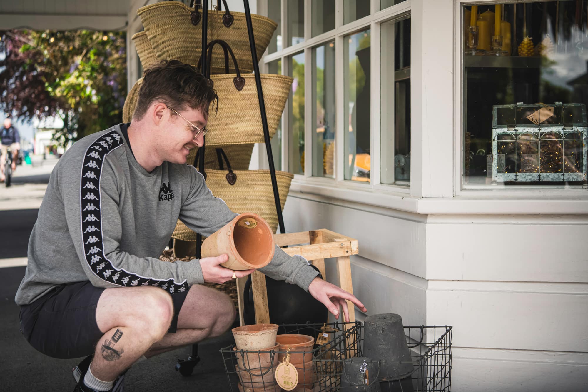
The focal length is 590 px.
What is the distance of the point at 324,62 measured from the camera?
3.36m

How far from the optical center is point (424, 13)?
2273 millimetres

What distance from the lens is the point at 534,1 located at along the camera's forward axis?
2.28m

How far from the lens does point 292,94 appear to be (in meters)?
3.83

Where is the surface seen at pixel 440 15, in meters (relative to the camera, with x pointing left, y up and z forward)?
(-0.56, 0.70, 2.27)

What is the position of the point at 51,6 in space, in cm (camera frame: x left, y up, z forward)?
(380, 298, 923)

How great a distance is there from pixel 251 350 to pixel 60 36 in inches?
492

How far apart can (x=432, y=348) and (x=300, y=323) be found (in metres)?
0.68

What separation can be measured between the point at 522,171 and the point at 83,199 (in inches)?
65.2

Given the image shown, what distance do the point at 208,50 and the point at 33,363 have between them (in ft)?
5.69

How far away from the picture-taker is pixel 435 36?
2277mm

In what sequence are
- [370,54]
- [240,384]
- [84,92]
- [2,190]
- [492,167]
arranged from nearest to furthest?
[240,384] < [492,167] < [370,54] < [84,92] < [2,190]

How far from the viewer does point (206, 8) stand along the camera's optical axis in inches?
103

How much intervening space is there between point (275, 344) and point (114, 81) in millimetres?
9989

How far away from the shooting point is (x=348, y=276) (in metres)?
2.35

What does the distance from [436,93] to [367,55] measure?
67cm

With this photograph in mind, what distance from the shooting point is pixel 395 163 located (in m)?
2.63

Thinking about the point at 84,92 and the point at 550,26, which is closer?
the point at 550,26

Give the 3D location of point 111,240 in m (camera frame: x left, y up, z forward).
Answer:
(0.57, -0.14, 1.83)

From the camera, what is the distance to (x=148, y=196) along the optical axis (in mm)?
2121

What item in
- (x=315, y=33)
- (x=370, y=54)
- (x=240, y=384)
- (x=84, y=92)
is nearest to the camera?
(x=240, y=384)

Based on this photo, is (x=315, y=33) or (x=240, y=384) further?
(x=315, y=33)

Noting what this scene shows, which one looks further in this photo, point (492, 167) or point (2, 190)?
point (2, 190)
